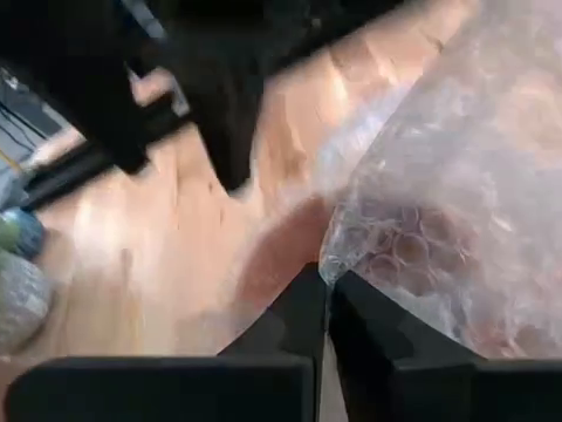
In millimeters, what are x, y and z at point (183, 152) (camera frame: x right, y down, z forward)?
(-107, -63, 419)

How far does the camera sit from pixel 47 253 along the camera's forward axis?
1.454 ft

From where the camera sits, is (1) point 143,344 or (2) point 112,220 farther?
(2) point 112,220

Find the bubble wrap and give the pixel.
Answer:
[502, 199]

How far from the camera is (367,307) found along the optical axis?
7.5cm

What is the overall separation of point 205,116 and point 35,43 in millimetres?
62

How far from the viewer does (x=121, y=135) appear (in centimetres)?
15.8

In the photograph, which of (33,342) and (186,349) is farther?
(33,342)

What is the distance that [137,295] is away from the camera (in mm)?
326

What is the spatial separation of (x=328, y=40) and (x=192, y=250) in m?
0.263

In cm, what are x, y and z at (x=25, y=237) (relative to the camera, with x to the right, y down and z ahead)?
(-29.7, 3.1, 44.7)

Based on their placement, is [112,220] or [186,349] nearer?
[186,349]

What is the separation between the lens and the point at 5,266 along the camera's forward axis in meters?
0.327

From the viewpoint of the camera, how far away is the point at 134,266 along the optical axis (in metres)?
0.351

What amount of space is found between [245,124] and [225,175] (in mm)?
21

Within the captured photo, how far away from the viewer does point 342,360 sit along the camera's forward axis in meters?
0.085

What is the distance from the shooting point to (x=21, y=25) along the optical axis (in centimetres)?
12.2

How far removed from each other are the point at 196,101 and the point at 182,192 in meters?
0.269
